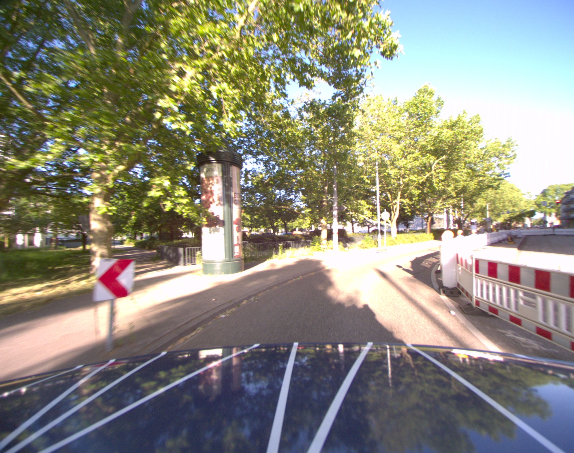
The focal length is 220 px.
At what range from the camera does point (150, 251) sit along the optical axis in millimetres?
24259

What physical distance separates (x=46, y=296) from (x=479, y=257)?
18498 mm

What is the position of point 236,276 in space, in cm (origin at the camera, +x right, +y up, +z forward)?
(-182, -182, 793)

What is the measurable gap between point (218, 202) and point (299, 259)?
6282 millimetres

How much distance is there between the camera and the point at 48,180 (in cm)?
1246

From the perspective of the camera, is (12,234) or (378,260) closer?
(378,260)

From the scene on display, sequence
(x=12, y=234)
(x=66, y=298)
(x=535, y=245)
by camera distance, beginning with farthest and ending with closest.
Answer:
1. (x=12, y=234)
2. (x=535, y=245)
3. (x=66, y=298)

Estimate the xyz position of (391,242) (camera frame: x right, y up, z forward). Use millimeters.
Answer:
(10368, -1579, 21291)

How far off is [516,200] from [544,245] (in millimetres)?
58243

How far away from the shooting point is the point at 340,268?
1017 cm

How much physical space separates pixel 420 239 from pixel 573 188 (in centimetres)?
7516

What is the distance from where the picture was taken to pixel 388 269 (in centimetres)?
946

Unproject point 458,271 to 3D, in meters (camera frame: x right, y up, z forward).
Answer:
(4.09, -1.07, 5.02)

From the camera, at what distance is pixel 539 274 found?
7964 mm

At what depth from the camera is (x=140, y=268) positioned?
1156cm

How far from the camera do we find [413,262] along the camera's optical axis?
1154cm

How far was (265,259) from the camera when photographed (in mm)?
12910

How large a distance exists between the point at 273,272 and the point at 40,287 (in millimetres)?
7755

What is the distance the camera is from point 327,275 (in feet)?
27.8

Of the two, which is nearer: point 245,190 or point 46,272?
point 46,272

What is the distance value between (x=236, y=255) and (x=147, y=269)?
5930 mm

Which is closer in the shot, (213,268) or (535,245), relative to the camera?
(213,268)

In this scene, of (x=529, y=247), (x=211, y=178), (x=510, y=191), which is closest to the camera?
(x=211, y=178)
